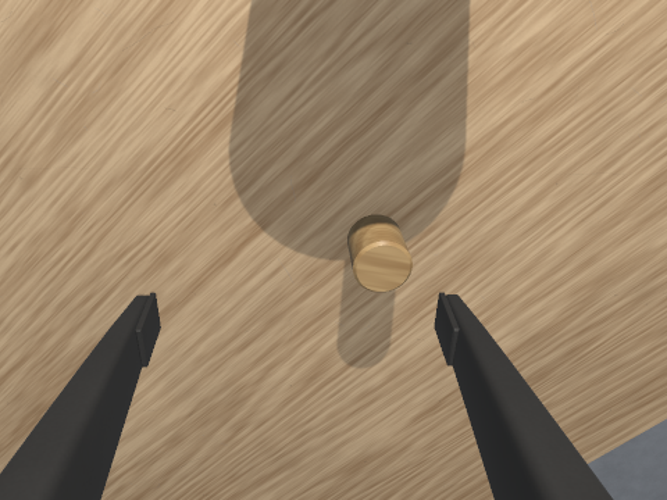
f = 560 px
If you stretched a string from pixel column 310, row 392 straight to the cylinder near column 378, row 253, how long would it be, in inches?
My estimate is 4.5 in.
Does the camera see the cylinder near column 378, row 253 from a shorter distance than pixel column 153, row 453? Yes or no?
yes
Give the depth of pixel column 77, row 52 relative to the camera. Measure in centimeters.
Estimated at 22.5 cm.
